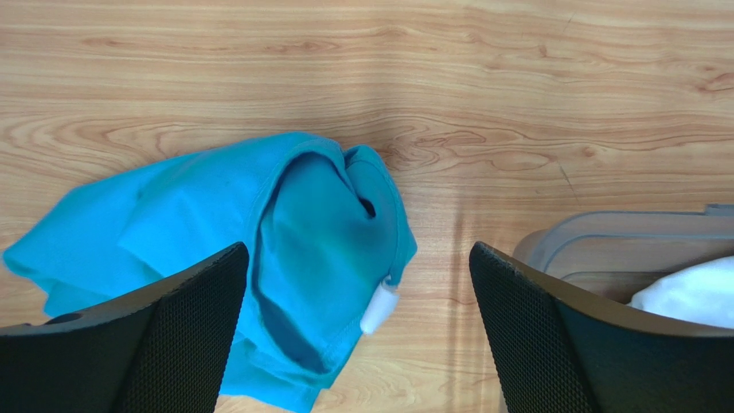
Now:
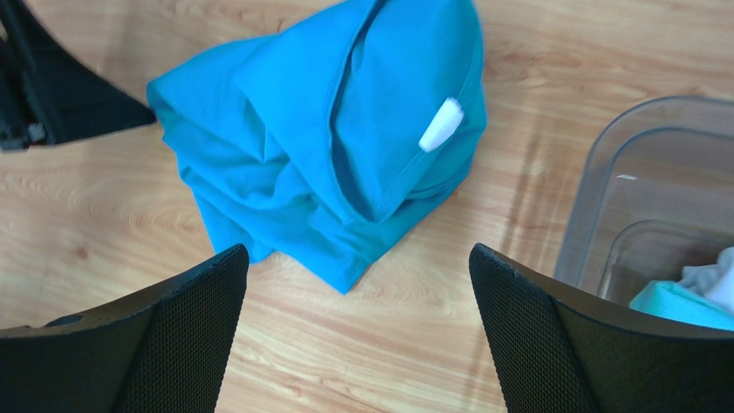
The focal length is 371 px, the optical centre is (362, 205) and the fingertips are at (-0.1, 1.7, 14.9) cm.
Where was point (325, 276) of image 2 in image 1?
[282, 404]
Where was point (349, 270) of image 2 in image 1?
[306, 392]
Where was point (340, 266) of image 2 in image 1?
[295, 394]
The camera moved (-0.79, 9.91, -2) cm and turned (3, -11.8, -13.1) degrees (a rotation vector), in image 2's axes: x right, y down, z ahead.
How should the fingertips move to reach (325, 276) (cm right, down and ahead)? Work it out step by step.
Match in image 1: (282, 404)
Lens distortion: small
With the camera's turn undone = (282, 404) rotated by (-3, 11.8, 13.1) degrees = (313, 407)
Shift in y = 407 - 276 = 131 px
Pixels from centre = 407 - 205 = 202 px
Depth = (focal length * move down - pixels from centre * move ahead) / shift = (371 * 9.91 - 202 * (-2)) / 131 = (3676.61 - (-404)) / 131 = 4080.61 / 131 = 31.1 cm
Right of the camera = (x - centre x) * depth / focal length = (325 - 362) * 31.1 / 371 = -3.1 cm
Down from the camera = (y - centre y) * depth / focal length = (276 - 205) * 31.1 / 371 = 6.0 cm
From the fingertips = (right, down, depth) - fingertips = (-3.1, 6.0, 31.1) - (-0.1, 1.7, 14.9) = (-3.0, 4.3, 16.2) cm
Between the fingers? no
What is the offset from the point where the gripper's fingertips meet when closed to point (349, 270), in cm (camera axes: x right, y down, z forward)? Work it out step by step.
Match in image 1: (306, 392)
Lens distortion: small
With the camera's turn undone = (306, 392) rotated by (-3, 11.8, 13.1) degrees = (338, 403)
Shift in y = 403 - 270 = 133 px
Pixels from centre = 403 - 205 = 198 px
Depth = (focal length * move down - pixels from centre * move ahead) / shift = (371 * 9.91 - 198 * (-2)) / 133 = (3676.61 - (-396)) / 133 = 4072.61 / 133 = 30.6 cm
Right of the camera = (x - centre x) * depth / focal length = (349 - 362) * 30.6 / 371 = -1.1 cm
Down from the camera = (y - centre y) * depth / focal length = (270 - 205) * 30.6 / 371 = 5.4 cm
From the fingertips = (right, down, depth) - fingertips = (-1.1, 5.4, 30.6) - (-0.1, 1.7, 14.9) = (-1.0, 3.7, 15.7) cm
Between the fingers? no
